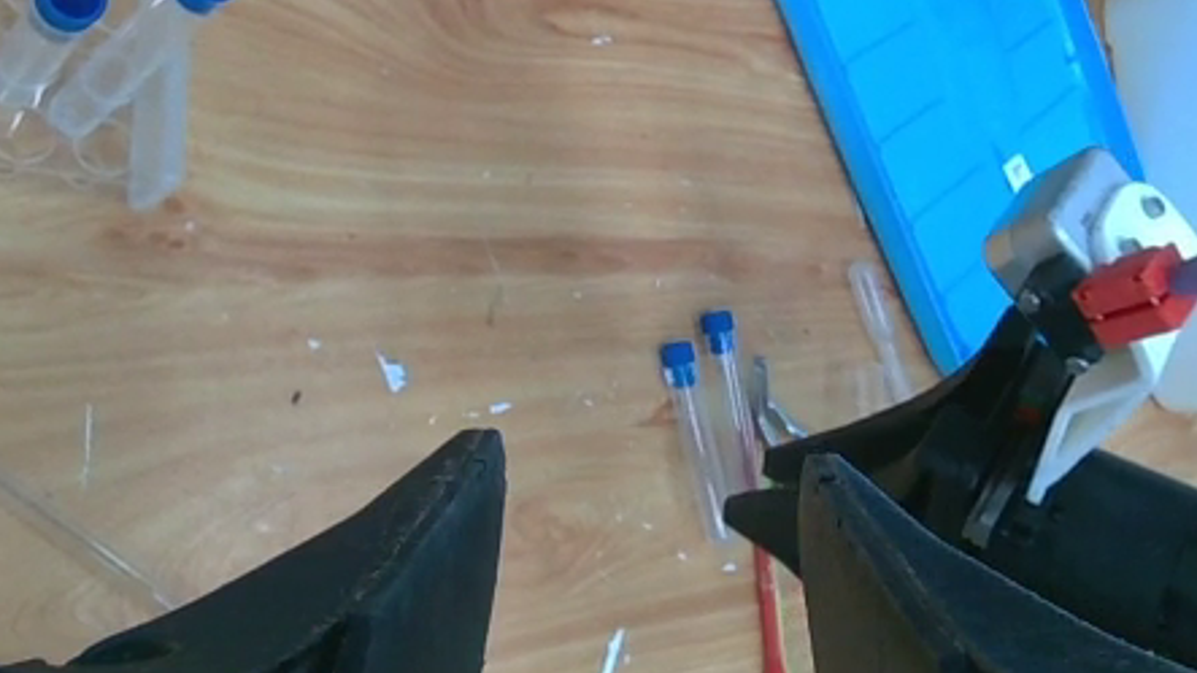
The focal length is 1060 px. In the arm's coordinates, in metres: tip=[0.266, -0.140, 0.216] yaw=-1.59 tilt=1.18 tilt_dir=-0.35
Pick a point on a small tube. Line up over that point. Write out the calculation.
Small tube: at (68, 4)
Where the gripper would land: (216, 489)
Gap right in the picture ≈ -0.066 m
Gap up in the picture ≈ 0.096 m
Picture right, in the arm's axes = (cos(yaw), sin(yaw)) = (cos(-1.59), sin(-1.59)) = (-0.019, -1.000)
Picture up, in the arm's axes = (-sin(yaw), cos(yaw)) = (1.000, -0.019)
Move = gap right × picture right + gap up × picture up = -0.066 × (-0.019, -1.000) + 0.096 × (1.000, -0.019) = (0.097, 0.064) m
New position = tip + move = (0.266, -0.140) + (0.097, 0.064) = (0.363, -0.076) m
Length of the move = √(0.097² + 0.064²) = 0.116 m
Lined up before the move (within 0.02 m)? 0.116 ≥ 0.02, so no
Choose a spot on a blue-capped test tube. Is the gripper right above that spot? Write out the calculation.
Blue-capped test tube: at (679, 368)
Where the gripper would land: (216, 489)
Gap right in the picture ≈ 0.167 m
Gap up in the picture ≈ 0.055 m
Picture right, in the arm's axes = (cos(yaw), sin(yaw)) = (cos(-1.59), sin(-1.59)) = (-0.019, -1.000)
Picture up, in the arm's axes = (-sin(yaw), cos(yaw)) = (1.000, -0.019)
Move = gap right × picture right + gap up × picture up = 0.167 × (-0.019, -1.000) + 0.055 × (1.000, -0.019) = (0.052, -0.168) m
New position = tip + move = (0.266, -0.140) + (0.052, -0.168) = (0.318, -0.308) m
Length of the move = √(0.052² + (-0.168)²) = 0.176 m
Lined up (within 0.02 m)? 0.176 ≥ 0.02, so no
